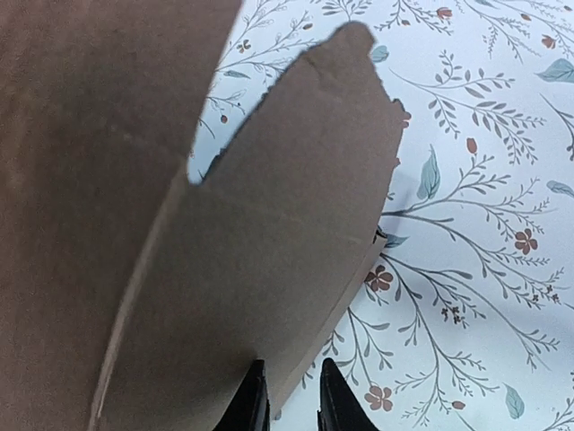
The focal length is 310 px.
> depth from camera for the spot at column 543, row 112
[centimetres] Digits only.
13.2
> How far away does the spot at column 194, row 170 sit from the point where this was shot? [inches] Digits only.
9.2
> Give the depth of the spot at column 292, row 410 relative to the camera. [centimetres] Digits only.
17.4
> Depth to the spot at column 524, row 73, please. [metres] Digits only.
0.138
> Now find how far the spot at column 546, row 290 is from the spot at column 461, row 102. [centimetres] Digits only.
12.0
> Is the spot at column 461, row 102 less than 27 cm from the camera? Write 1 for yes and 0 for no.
1
